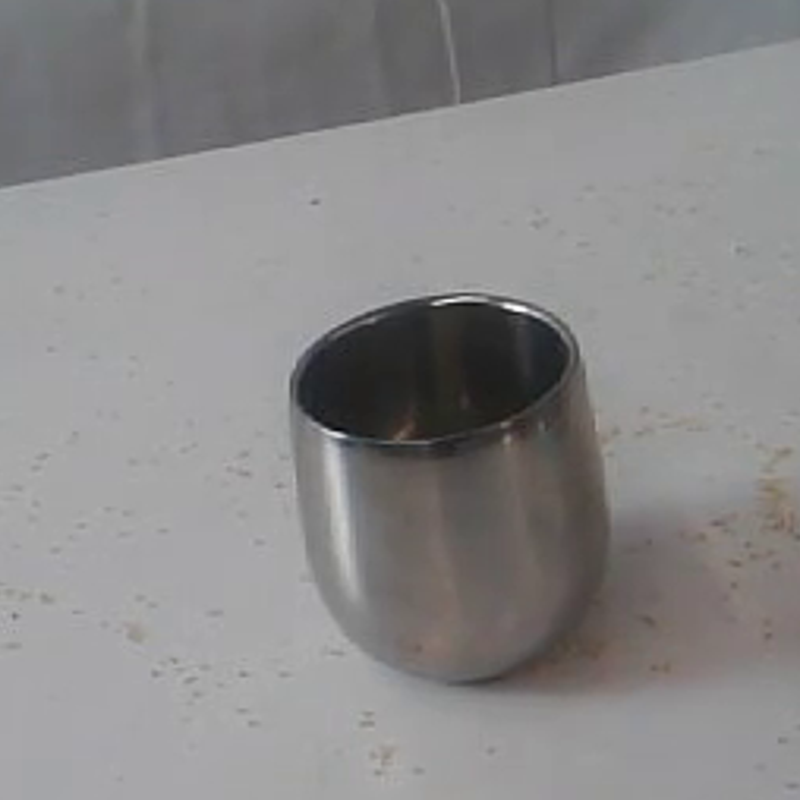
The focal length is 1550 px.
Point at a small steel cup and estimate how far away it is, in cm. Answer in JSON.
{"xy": [439, 486], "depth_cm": 33.0}
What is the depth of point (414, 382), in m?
0.39
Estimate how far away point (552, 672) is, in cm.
37.4
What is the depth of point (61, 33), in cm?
73.2
